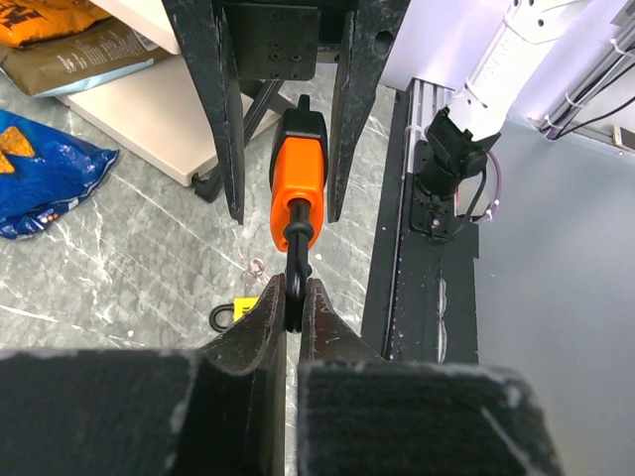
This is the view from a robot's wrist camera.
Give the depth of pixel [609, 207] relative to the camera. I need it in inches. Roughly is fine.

Close to 28 inches.

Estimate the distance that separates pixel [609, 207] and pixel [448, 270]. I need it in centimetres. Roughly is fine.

About 40 centimetres apart.

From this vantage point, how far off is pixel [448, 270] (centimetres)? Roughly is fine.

Its depth is about 56 centimetres.

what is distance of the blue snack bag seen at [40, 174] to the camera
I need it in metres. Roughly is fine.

It's roughly 0.47 metres from the lens.

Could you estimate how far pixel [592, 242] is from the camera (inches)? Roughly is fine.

It's about 26 inches away.

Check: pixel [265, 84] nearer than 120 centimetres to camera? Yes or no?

yes

